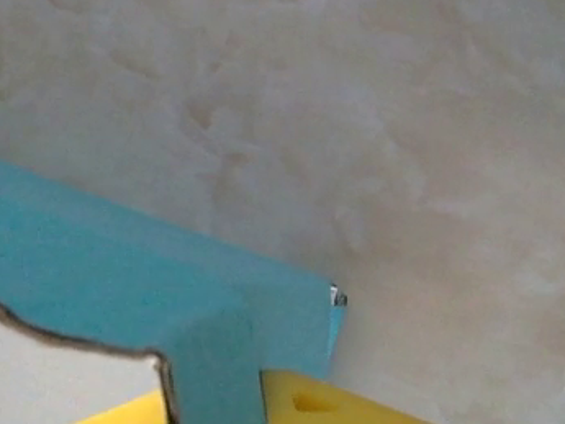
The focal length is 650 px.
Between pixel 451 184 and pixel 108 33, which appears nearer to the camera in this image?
pixel 451 184

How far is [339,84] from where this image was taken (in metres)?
0.228

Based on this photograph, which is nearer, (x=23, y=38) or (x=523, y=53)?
(x=523, y=53)

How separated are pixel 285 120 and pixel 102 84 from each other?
0.073 meters

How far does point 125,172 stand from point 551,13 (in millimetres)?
160

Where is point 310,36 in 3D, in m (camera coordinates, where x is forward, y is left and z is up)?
(0.230, -0.010, 0.063)

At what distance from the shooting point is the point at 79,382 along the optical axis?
239 mm

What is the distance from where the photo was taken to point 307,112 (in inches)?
9.02

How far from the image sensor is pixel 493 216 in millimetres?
218

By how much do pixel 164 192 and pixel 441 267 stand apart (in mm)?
101

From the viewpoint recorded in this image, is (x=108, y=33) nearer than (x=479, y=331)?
No

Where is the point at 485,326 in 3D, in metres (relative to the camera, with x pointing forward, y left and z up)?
(0.217, -0.066, -0.037)

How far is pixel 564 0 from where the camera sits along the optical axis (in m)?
0.216

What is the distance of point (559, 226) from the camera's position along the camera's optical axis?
21.4 cm

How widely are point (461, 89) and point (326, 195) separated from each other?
5.8 centimetres

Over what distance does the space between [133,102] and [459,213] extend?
0.409 feet

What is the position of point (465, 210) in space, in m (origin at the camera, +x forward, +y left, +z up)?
(0.219, -0.061, 0.001)

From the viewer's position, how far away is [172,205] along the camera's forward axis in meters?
0.236

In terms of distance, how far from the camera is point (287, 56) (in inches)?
9.10

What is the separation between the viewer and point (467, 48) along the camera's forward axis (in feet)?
0.724

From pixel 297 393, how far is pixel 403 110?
157 mm
